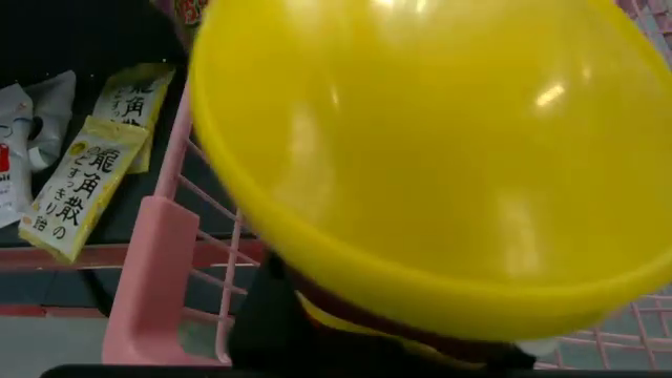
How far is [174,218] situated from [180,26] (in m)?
0.316

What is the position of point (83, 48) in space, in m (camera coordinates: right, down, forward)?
(-0.381, -0.218, 0.527)

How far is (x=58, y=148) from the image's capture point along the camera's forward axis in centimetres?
52.9

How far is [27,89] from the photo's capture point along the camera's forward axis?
58.3cm

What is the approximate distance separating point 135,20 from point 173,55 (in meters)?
0.065

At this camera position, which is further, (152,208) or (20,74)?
(20,74)

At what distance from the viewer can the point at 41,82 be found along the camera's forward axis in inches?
23.61

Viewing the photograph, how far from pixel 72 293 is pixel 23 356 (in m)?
0.276

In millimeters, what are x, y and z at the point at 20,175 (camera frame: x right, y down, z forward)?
(-443, -22, 491)

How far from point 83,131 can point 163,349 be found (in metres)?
0.498

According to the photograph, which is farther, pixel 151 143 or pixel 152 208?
pixel 151 143

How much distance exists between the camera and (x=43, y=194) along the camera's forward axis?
46.5 cm

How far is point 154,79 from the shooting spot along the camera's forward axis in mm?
513

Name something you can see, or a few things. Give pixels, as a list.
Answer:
- yellow plastic lid (421, 158)

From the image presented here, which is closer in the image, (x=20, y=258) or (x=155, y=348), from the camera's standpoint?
(x=155, y=348)

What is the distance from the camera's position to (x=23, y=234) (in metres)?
0.457

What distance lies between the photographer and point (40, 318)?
1007mm

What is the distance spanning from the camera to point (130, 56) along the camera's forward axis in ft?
1.750
